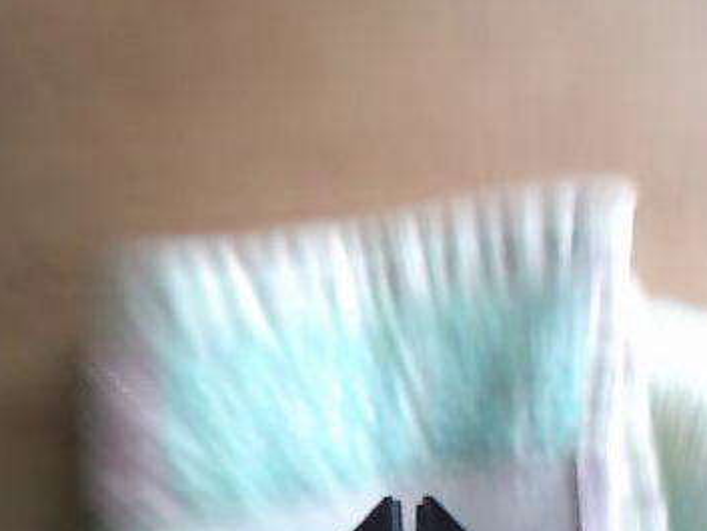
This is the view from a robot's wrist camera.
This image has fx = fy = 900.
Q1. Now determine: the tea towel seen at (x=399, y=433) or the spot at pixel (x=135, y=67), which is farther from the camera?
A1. the spot at pixel (x=135, y=67)

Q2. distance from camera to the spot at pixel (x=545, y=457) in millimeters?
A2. 143 mm

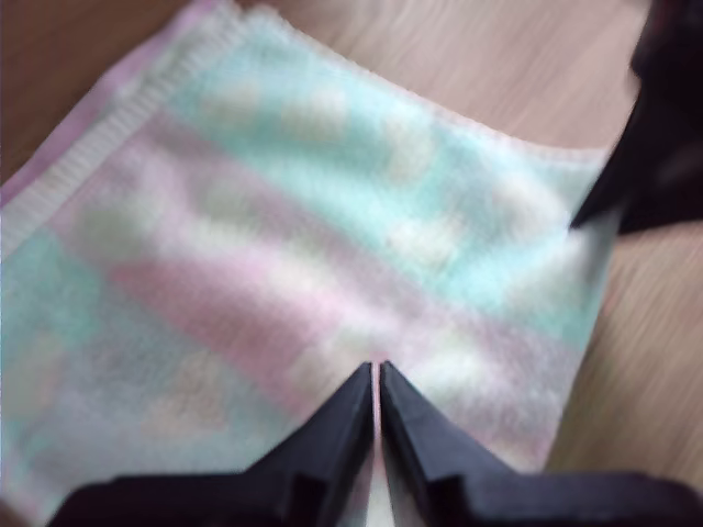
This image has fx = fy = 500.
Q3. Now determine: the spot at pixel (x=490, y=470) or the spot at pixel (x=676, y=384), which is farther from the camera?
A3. the spot at pixel (x=676, y=384)

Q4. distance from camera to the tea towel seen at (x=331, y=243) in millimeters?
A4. 221 mm

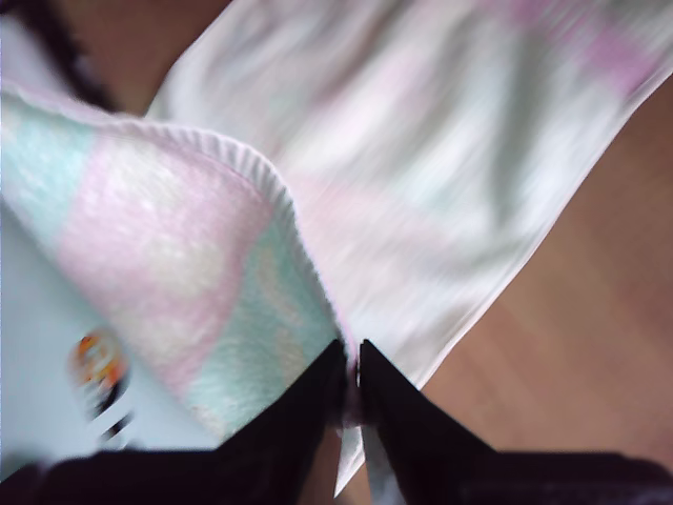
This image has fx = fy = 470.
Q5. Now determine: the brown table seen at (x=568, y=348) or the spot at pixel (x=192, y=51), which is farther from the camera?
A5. the spot at pixel (x=192, y=51)

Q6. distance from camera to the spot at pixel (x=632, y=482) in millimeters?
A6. 52 mm

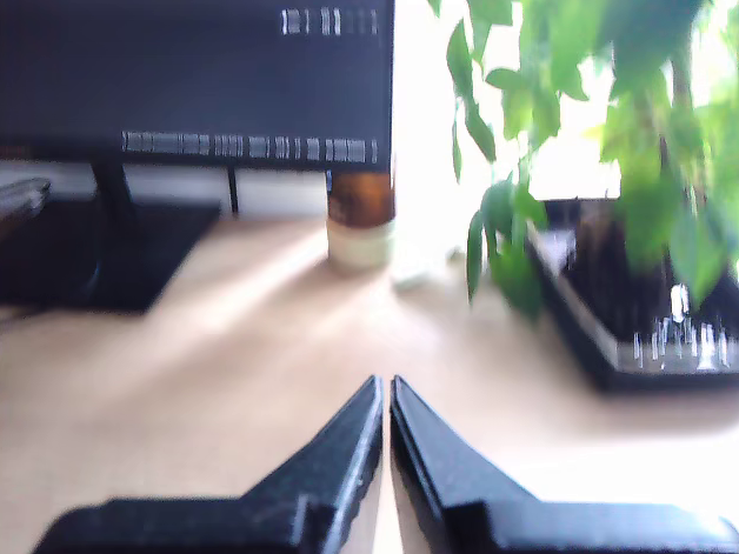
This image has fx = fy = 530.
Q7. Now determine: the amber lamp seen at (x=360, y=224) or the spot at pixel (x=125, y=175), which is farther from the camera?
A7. the spot at pixel (x=125, y=175)

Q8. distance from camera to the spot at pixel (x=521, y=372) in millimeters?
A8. 356 mm

